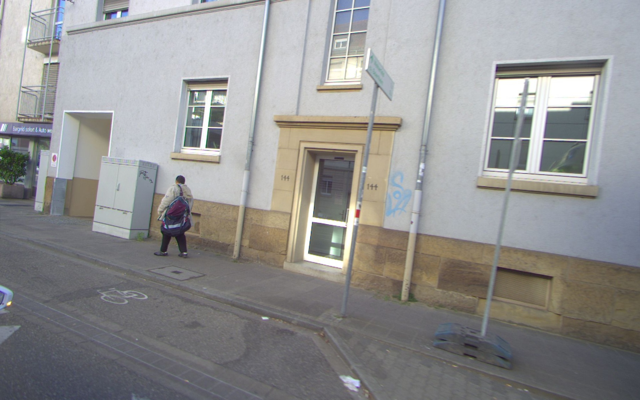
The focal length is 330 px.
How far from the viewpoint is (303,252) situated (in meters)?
6.86

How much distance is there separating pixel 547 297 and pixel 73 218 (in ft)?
41.1

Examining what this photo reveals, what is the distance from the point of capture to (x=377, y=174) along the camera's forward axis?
232 inches

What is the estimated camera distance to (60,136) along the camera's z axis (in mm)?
10021

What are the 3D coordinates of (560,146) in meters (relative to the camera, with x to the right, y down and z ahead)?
(3.61, -0.92, 4.98)

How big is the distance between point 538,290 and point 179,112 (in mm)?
8215

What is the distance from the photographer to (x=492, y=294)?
524 cm

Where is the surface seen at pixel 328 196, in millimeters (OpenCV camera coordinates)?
(176, -314, 8347)

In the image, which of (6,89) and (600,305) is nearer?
(600,305)

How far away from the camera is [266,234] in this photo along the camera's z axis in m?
6.79

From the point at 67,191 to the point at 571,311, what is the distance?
12849 millimetres

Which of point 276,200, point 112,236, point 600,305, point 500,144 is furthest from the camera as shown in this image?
point 112,236

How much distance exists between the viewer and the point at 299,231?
6.66 meters

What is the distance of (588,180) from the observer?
4.86 m

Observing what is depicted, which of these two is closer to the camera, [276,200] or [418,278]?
[418,278]

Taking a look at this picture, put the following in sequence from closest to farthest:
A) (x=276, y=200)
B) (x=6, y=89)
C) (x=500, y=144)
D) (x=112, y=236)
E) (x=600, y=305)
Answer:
(x=600, y=305) < (x=500, y=144) < (x=276, y=200) < (x=112, y=236) < (x=6, y=89)

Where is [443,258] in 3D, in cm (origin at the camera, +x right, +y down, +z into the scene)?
(200, 78, 538)

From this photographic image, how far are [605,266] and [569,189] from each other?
3.63 ft

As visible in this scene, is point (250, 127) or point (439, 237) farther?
point (250, 127)

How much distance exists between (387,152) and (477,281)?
99.2 inches

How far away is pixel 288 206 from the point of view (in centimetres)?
664

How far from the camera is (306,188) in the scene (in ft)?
22.0

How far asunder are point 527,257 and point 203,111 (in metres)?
7.77
